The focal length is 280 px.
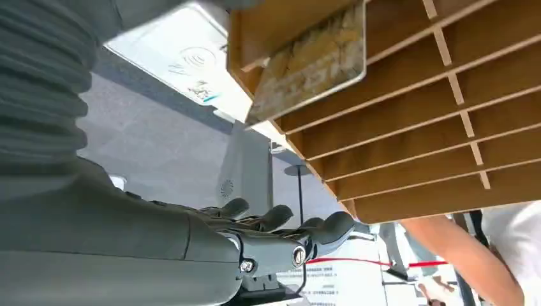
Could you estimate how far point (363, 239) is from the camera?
564.2cm

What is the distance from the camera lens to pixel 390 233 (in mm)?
3422

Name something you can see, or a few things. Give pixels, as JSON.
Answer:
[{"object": "card", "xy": [312, 60]}, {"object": "organizer", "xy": [408, 122]}]
